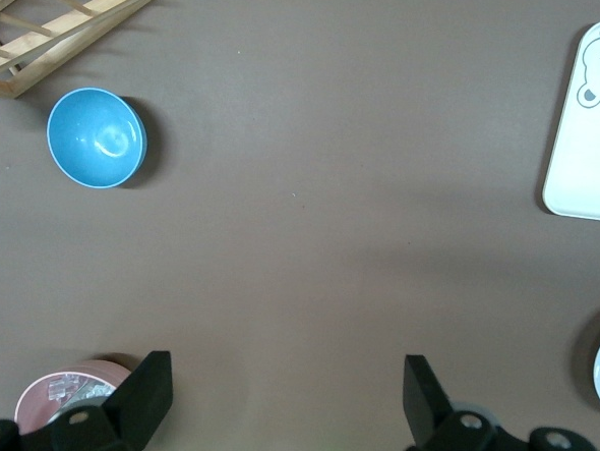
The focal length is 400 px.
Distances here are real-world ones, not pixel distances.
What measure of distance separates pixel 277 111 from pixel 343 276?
269 millimetres

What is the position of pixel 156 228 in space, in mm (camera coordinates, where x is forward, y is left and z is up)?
(623, 225, -5)

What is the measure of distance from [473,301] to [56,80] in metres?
0.71

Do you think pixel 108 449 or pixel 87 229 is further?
pixel 87 229

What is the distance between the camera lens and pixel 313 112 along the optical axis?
57.3cm

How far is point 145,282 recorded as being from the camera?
25.28 inches

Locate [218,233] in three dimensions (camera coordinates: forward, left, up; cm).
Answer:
(61.8, 12.7, -1.3)

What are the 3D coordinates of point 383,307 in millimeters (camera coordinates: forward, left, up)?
(624, -134, -131)

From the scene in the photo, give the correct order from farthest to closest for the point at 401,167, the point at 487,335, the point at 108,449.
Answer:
the point at 487,335 → the point at 401,167 → the point at 108,449

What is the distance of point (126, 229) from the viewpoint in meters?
0.63

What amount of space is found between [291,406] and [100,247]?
410mm

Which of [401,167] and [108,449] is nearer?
[108,449]

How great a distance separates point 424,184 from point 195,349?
45.4 cm

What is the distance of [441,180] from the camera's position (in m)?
0.58

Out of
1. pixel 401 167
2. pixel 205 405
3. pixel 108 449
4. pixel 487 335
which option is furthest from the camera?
pixel 205 405

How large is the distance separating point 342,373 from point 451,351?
18.1 centimetres

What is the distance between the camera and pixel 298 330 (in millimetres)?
641

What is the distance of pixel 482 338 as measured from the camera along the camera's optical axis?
0.62 meters

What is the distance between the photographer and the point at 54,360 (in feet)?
2.23

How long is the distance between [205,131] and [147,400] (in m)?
0.51

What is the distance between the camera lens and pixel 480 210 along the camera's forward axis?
0.58m

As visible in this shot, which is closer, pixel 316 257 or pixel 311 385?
pixel 316 257

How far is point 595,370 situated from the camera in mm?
584
